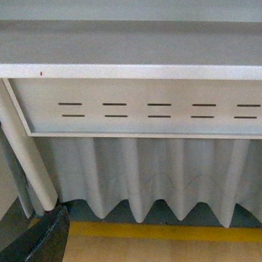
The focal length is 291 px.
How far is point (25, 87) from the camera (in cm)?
51.4
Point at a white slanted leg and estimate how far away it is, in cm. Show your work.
Location: (21, 150)
Edges: (11, 145), (29, 136)
Span in the image = √((29 − 11)² + (145 − 136)²) = 20 px
True span ≈ 4.2 cm
Depth = focal length × true span ÷ span in the image = 291 × 4.2 ÷ 20 = 61.1 cm
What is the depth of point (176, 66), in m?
0.352
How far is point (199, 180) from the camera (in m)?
0.768
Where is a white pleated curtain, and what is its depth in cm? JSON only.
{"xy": [199, 176], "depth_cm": 76.3}
